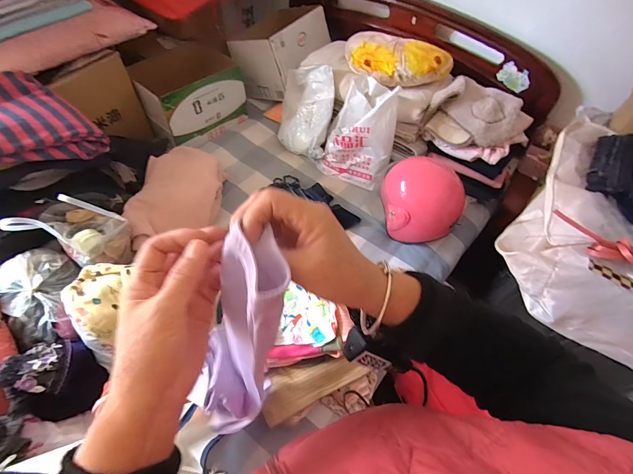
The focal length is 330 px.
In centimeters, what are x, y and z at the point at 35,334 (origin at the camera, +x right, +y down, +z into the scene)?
(-63.4, 22.0, 73.4)

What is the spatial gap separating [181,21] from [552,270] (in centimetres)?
154.3

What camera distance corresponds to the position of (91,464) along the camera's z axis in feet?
0.696

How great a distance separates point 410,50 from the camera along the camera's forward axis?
3.540 ft

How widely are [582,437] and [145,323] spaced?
0.911 feet

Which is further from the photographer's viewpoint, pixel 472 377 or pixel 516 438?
pixel 472 377

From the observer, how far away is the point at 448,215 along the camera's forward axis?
0.969 m

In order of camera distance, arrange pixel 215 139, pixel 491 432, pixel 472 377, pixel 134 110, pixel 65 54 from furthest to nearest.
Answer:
pixel 215 139 → pixel 134 110 → pixel 65 54 → pixel 472 377 → pixel 491 432

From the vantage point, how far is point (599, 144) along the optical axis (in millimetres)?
855

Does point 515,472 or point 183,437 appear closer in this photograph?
point 515,472

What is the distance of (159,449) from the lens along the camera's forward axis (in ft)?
0.782

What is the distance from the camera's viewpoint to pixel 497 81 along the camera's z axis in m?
1.204

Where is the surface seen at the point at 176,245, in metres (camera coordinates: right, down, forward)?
(-0.116, 0.007, 0.269)

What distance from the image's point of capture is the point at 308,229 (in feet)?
0.825

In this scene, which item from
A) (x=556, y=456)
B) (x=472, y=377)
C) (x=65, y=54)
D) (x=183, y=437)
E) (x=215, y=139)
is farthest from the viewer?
(x=215, y=139)

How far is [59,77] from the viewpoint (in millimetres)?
938

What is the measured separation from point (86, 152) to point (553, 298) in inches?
46.77

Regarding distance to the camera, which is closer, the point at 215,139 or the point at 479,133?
the point at 479,133

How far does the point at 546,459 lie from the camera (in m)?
0.172

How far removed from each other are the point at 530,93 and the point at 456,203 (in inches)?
23.64

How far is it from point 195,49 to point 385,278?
1.454 m

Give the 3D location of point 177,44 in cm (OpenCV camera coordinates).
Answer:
(-57.5, -79.4, 134.2)

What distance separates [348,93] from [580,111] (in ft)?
2.519
